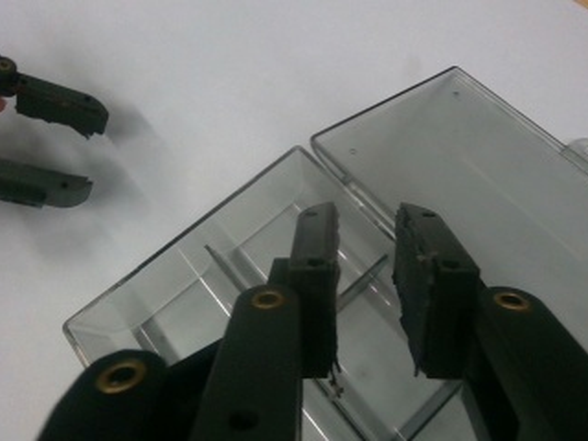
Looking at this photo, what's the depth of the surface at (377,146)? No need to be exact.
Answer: 0.23 m
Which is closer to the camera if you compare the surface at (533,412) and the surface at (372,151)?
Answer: the surface at (533,412)
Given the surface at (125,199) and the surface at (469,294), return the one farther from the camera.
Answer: the surface at (125,199)
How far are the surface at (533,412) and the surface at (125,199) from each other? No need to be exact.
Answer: 0.23 m
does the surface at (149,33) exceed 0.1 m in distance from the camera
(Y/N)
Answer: Y
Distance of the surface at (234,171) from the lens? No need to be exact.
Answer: 0.24 m
